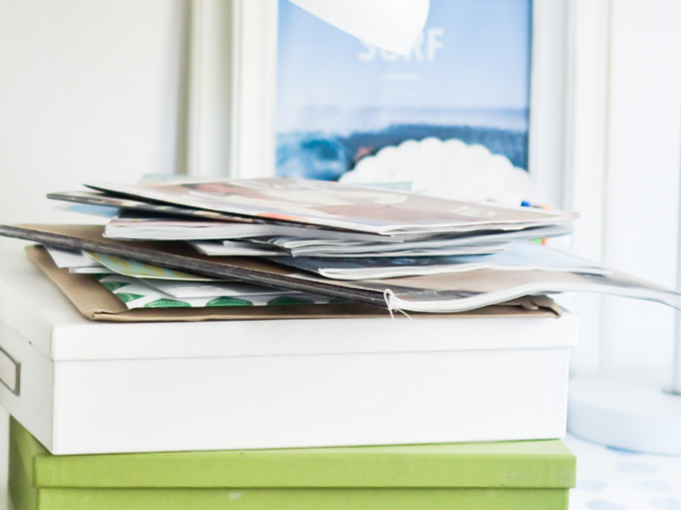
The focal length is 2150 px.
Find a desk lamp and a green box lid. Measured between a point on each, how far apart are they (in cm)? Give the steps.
Desk lamp: pixel (383, 10), depth ~ 140.3 cm
Green box lid: pixel (306, 470), depth ~ 130.8 cm
Offset in the image plane ~ 29.1 cm
Depth offset = 140.3 - 130.8 = 9.5 cm
Total distance = sqrt(offset in the image plane**2 + depth offset**2) = sqrt(29.1**2 + 9.5**2) = 30.6 cm
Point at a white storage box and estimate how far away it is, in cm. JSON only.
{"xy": [257, 374], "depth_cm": 130.8}
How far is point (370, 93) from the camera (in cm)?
168.3
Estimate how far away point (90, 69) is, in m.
1.68
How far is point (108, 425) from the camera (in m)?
1.30
